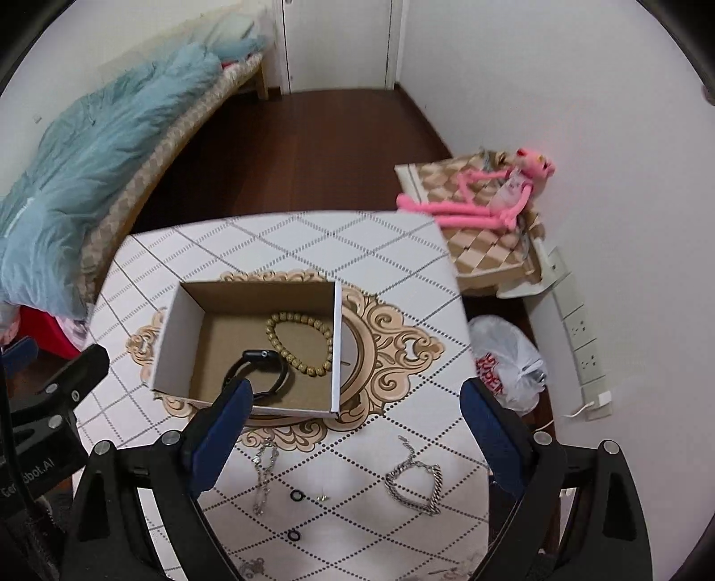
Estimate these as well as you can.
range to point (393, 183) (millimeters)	1130
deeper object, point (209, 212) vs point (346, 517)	point (209, 212)
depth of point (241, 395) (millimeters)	97
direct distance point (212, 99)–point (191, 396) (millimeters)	1207
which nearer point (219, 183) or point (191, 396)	point (191, 396)
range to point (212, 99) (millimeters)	818
